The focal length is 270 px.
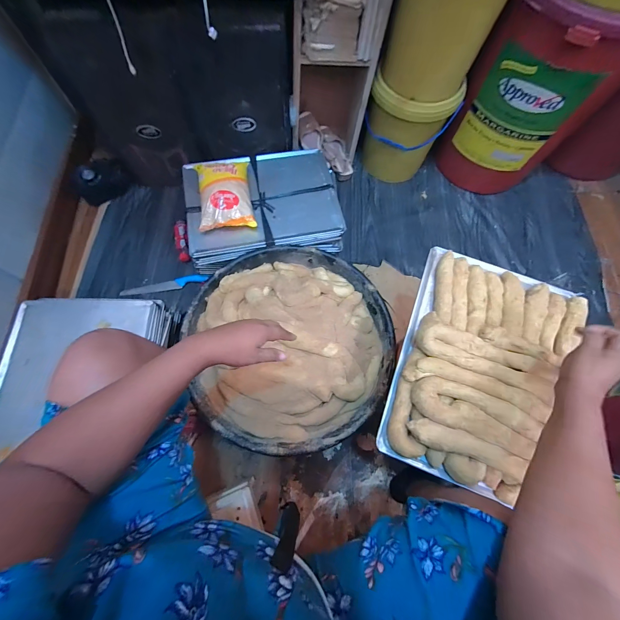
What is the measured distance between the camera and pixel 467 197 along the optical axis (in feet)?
3.536

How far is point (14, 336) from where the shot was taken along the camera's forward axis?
0.693m

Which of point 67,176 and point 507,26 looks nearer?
point 507,26

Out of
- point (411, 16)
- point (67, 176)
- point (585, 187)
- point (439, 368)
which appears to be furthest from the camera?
point (585, 187)

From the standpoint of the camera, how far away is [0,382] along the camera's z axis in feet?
2.195

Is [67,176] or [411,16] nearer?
[411,16]

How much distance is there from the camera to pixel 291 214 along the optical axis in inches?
32.34

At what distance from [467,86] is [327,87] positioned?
464 mm

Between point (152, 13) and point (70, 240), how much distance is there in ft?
2.429

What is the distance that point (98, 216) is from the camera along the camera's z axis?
0.985m

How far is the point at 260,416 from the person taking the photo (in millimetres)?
661

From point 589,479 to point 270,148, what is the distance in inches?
40.71

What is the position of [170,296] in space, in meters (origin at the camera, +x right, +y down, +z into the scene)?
(-0.466, -0.044, 0.900)

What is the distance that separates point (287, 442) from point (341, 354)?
249mm

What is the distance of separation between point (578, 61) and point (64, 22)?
46.00 inches

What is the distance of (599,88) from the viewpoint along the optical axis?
698 mm

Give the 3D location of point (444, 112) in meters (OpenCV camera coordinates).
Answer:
(0.412, -0.601, 0.824)

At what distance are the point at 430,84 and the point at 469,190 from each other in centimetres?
46.6

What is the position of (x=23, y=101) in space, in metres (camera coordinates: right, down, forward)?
(-0.825, -0.602, 0.778)

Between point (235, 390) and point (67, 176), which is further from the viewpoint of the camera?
point (67, 176)

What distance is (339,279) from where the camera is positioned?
80.3cm

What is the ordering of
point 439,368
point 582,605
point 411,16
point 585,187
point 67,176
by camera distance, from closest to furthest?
point 582,605, point 439,368, point 411,16, point 67,176, point 585,187

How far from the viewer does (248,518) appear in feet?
1.731
